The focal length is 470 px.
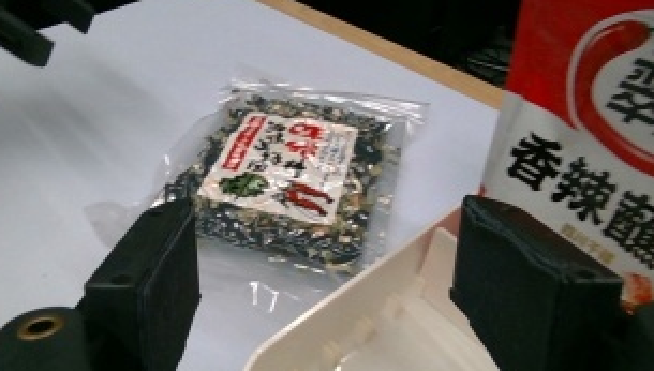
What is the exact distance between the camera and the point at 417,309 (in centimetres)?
28.4

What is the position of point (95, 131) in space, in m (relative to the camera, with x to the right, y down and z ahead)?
(-0.209, -0.048, 0.404)

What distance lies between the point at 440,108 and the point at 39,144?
1.212ft

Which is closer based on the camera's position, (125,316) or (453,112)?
(125,316)

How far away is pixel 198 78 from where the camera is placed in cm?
48.5

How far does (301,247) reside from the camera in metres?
0.303

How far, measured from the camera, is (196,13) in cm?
60.7

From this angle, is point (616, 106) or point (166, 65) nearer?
point (616, 106)

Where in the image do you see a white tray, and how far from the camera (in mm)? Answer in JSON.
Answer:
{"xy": [348, 352], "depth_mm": 256}

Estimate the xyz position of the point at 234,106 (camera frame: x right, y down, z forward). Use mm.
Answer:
(-86, -73, 427)

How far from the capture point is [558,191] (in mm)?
239

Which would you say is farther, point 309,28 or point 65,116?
point 309,28

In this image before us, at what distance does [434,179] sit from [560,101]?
0.524 feet

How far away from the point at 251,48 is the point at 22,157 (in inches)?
10.81

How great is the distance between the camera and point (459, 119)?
453 millimetres

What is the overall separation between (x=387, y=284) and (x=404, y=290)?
0.024 m

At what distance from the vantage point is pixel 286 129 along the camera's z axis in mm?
395

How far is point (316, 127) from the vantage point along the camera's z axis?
0.402 meters
